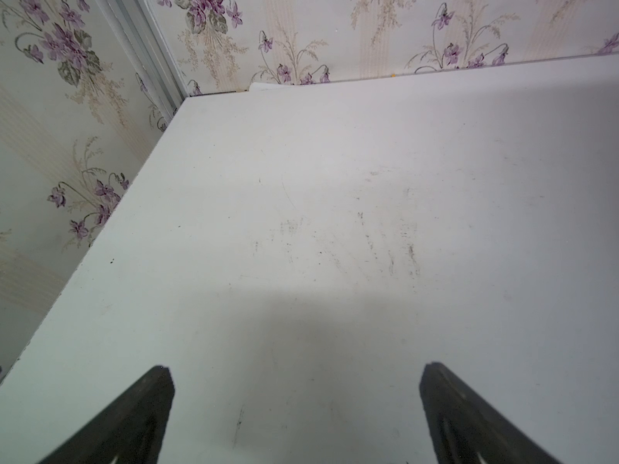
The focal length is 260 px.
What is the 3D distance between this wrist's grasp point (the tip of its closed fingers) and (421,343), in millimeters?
102

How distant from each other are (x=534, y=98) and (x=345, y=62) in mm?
228

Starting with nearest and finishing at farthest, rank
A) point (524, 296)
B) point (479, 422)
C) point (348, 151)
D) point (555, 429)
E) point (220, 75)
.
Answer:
point (479, 422) → point (555, 429) → point (524, 296) → point (348, 151) → point (220, 75)

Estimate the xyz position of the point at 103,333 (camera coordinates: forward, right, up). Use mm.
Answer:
(201, -165, -75)

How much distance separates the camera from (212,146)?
0.32 m

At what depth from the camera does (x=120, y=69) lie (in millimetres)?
347

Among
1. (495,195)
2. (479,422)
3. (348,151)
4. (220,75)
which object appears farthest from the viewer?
(220,75)

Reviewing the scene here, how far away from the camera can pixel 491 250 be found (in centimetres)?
19.4

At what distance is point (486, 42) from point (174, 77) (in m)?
0.45

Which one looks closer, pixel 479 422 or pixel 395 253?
pixel 479 422

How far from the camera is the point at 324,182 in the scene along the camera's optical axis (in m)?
0.26

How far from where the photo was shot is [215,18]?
345 mm

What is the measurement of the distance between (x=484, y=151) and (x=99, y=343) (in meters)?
0.36

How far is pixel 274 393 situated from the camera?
0.16 metres

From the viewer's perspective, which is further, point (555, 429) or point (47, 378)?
point (47, 378)

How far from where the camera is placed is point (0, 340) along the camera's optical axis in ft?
0.71

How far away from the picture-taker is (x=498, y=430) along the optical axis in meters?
0.07

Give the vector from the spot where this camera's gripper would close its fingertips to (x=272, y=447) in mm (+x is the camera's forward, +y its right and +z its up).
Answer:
(51, -17, -64)

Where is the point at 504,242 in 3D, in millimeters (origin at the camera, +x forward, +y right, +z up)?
(196, 141, -7)

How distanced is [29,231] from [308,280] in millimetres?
277

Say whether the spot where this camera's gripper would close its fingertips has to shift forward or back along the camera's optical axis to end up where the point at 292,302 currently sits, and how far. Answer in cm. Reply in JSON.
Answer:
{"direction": "forward", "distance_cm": 9.6}

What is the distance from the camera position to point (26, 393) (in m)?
0.18

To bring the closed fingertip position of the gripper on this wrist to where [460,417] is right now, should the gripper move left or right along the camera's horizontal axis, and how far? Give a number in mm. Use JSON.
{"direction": "right", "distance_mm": 47}

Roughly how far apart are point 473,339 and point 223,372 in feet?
0.53

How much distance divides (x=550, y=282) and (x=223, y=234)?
24.6 cm

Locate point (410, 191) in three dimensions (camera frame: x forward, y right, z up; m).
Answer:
(0.234, 0.088, 0.033)

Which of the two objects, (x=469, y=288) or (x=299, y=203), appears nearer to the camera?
(x=469, y=288)
